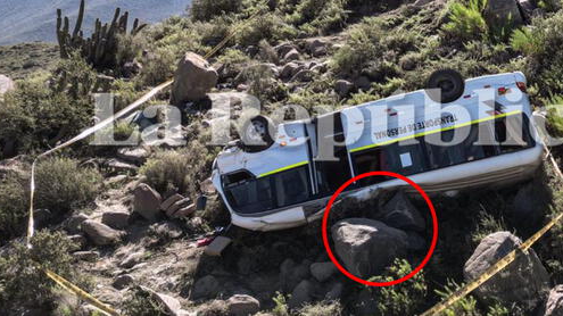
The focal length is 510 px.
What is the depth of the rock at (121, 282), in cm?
794.7
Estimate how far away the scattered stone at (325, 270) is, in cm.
746.5
